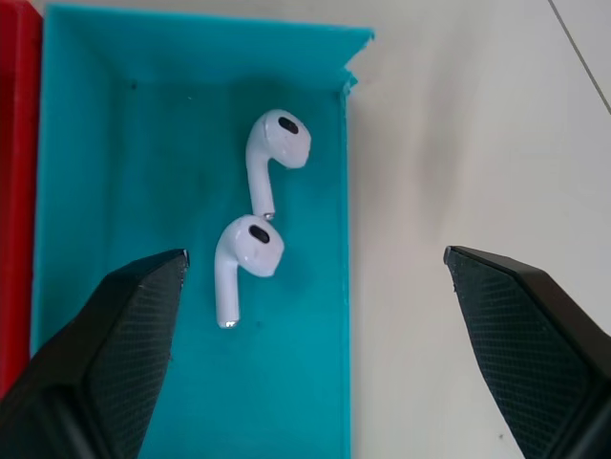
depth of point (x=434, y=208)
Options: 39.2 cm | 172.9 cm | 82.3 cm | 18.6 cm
18.6 cm
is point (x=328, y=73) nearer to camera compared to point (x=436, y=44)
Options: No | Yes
Yes
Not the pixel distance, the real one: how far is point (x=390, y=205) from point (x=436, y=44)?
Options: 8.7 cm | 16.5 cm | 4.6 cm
8.7 cm
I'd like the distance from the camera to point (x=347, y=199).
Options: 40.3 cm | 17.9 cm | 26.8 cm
17.9 cm
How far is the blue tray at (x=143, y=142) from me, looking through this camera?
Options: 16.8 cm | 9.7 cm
16.8 cm
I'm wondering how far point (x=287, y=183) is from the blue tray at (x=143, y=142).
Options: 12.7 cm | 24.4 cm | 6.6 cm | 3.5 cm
6.6 cm
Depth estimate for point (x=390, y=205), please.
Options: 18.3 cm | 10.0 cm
18.3 cm
